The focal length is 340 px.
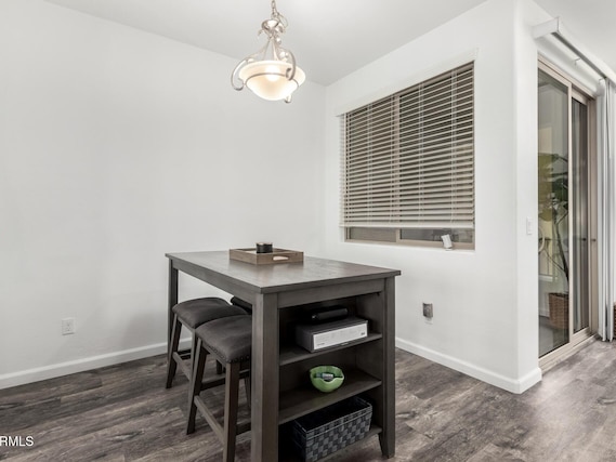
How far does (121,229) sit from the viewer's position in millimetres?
2651

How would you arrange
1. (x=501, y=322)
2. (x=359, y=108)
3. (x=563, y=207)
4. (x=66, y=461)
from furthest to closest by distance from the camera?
(x=359, y=108), (x=563, y=207), (x=501, y=322), (x=66, y=461)

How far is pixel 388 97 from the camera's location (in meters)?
3.20

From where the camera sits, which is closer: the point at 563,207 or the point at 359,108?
the point at 563,207

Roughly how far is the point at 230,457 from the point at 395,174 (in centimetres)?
251

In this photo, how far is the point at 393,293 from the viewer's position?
5.43 ft

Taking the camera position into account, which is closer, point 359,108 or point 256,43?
point 256,43

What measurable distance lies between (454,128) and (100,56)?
277 centimetres

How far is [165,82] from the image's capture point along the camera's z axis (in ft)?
9.34

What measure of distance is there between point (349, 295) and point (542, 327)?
6.59 feet

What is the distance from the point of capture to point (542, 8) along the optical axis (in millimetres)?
2397

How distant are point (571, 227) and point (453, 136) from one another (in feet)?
4.50

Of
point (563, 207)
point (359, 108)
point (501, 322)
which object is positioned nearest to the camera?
point (501, 322)

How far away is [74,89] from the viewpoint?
2.46 metres

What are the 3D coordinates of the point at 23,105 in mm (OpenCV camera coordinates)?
(-1952, -861, 2292)

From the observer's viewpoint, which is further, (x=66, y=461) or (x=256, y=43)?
(x=256, y=43)

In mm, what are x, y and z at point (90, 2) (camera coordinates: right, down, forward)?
(-1546, -1623, 2382)

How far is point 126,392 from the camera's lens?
2.20 m

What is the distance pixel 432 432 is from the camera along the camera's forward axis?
5.93ft

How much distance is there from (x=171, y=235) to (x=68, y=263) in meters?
0.75

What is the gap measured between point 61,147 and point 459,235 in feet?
10.0

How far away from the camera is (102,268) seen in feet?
8.48

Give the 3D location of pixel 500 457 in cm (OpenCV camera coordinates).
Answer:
(91, 107, 161)
